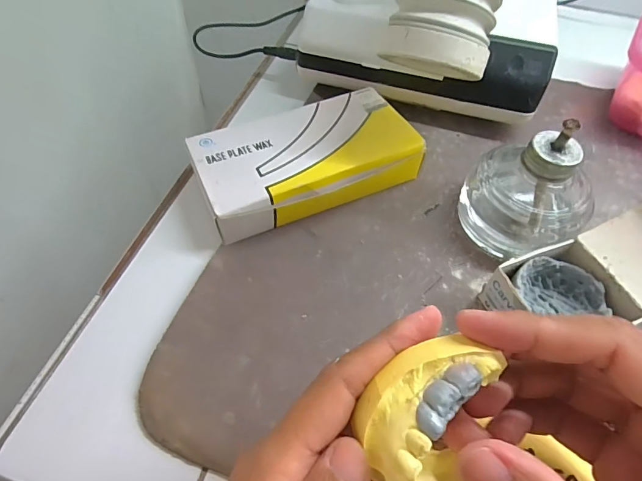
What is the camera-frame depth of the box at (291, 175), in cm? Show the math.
Opposite edges: (203, 192), (407, 121)
True size across the line of sight ≈ 15.5 cm
Size in the image = √((407 − 203)² + (192 − 121)²) = 216 px
Focal length ≈ 400 px
Depth = focal length × true size ÷ size in the image = 400 × 15.5 ÷ 216 = 28.7 cm
